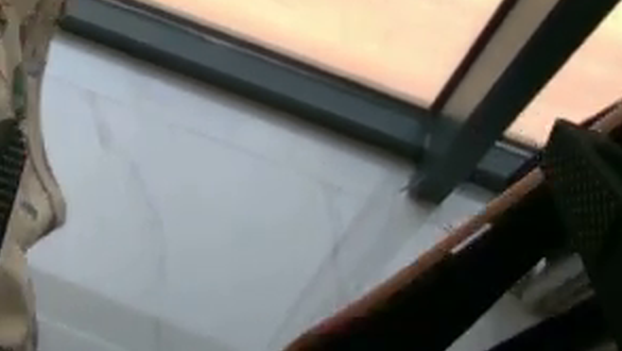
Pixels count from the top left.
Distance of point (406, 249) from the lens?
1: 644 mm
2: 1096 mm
2
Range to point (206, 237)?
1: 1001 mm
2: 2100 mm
1
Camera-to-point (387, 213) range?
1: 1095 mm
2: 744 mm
1
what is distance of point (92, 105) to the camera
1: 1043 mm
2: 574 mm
1
